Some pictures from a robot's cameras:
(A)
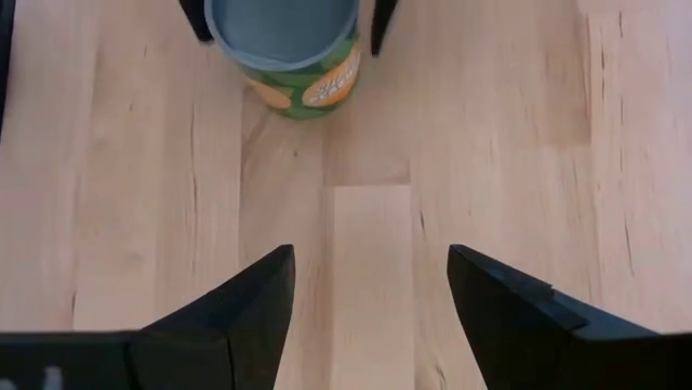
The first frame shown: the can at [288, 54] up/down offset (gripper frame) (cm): 6.0 up
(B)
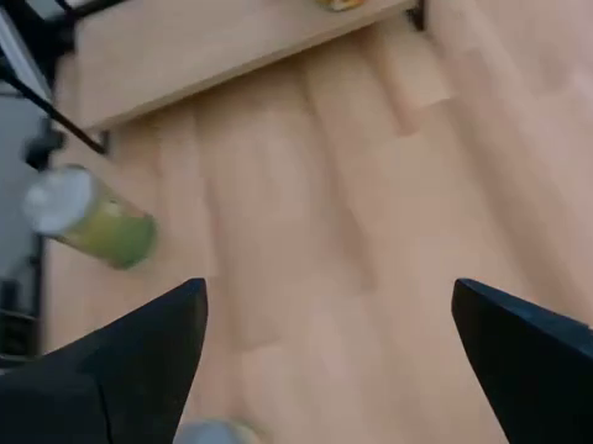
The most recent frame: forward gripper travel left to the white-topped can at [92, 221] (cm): 22.6
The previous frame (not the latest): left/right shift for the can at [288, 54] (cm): 3.2 left
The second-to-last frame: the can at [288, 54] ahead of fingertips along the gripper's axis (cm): 5.7
